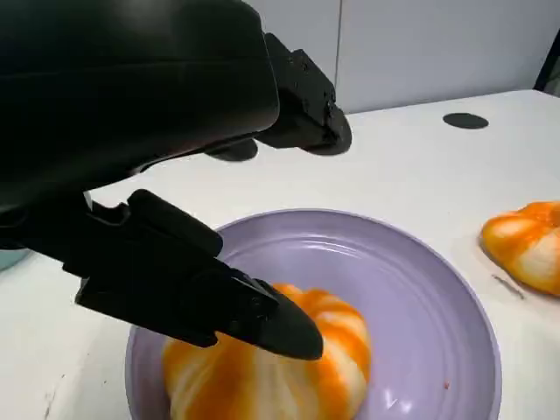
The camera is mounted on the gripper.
Question: Based on this photo, what's the distance between pixel (86, 322) and the plate seen at (420, 289) in centimeters?
Answer: 22.6

Question: Please compute the straight-line distance between the bread seen at (290, 368) and pixel (29, 378). (Unit: centimeters)
Answer: 16.4

Question: Pixel (407, 26) is how far from the camera in centimeters?
Answer: 45.3

Question: Hey, which is nearer the camera, pixel (86, 322) or the bread seen at (290, 368)?
Answer: bread seen at (290, 368)

Question: How far does the plate seen at (420, 289) lie from the point of view of this shot in centimeters?
Answer: 23.2

Question: how much further is pixel (509, 108) than pixel (417, 405) from the cam
(Unit: centimeters)
Answer: 34.6

Question: What is the direct line distance between pixel (429, 360) and pixel (407, 26) in centimeters?
Answer: 42.9

Question: Estimate the distance between the camera and pixel (29, 378). (Unit: centimeters)
Answer: 20.0

